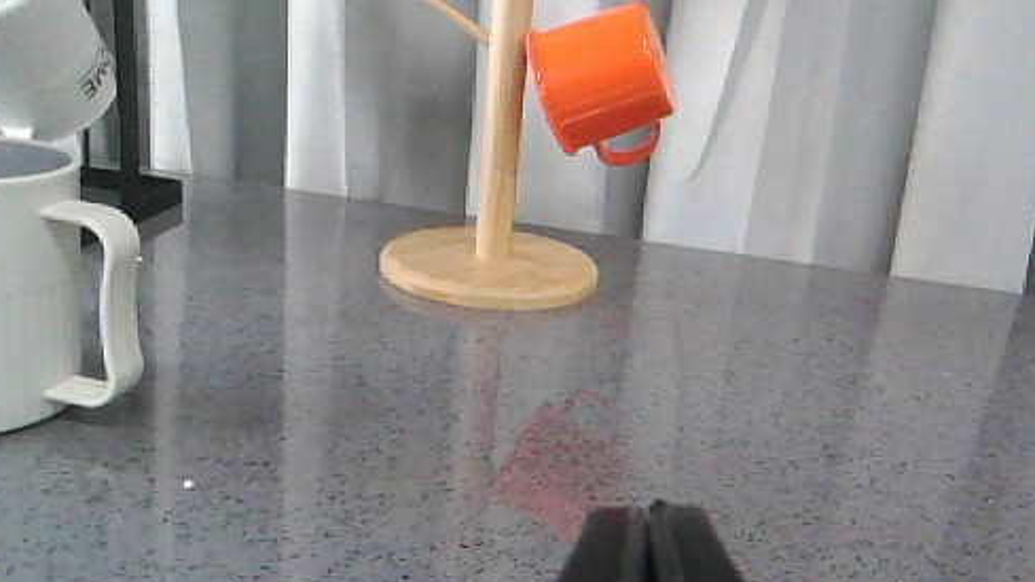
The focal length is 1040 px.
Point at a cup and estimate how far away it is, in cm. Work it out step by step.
Pixel: (30, 219)
Edges: (58, 149), (58, 409)
Span in the image = 409 - 149 = 260 px
Real span ~ 10.1 cm
Depth = focal length * real span / span in the image = 1040 * 10.1 / 260 = 40.4 cm
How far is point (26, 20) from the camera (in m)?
0.535
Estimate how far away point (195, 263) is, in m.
0.596
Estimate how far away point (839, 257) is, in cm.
77.2
